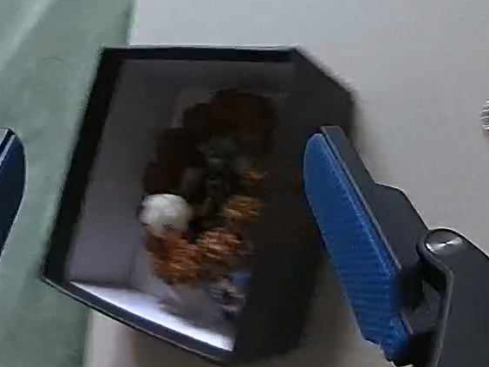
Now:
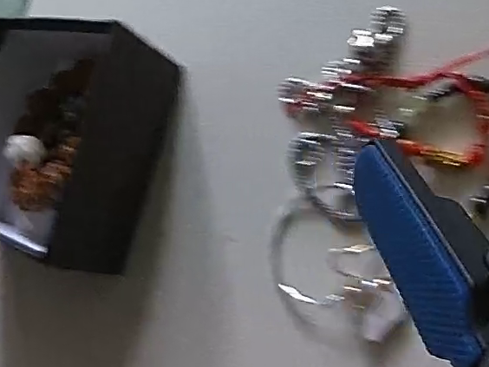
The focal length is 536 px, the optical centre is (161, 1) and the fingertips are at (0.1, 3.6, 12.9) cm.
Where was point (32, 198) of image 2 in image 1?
[187, 275]
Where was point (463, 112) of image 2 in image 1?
out of view
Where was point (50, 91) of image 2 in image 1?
[184, 130]
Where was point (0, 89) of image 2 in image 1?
[121, 132]
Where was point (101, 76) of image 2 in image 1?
[283, 118]
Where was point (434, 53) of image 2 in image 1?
out of view
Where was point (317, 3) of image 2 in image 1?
out of view
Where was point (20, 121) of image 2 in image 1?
[148, 169]
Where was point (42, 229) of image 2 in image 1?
[194, 302]
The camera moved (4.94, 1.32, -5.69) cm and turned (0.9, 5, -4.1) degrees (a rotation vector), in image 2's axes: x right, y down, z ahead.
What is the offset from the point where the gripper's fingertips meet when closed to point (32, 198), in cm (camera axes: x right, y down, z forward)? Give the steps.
In image 1: (187, 275)
Lens distortion: too large to triangulate
Depth ≈ 24.7 cm
Right of the camera ≈ -6.4 cm
Down from the camera ≈ 9.7 cm
From the fingertips = (right, down, depth) - fingertips = (-6.4, 9.7, 24.7) - (0.1, 3.6, 12.9) = (-6.5, 6.1, 11.8) cm
Is that point where the fingertips would close? no
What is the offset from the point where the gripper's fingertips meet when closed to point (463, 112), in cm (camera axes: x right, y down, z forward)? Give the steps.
In image 1: out of view, so can't triangulate
Depth ≈ 18.7 cm
Right of the camera ≈ 12.1 cm
Down from the camera ≈ 4.4 cm
From the fingertips = (right, down, depth) - fingertips = (12.1, 4.4, 18.7) - (0.1, 3.6, 12.9) = (12.0, 0.8, 5.8) cm
Is that point where the fingertips would close? no
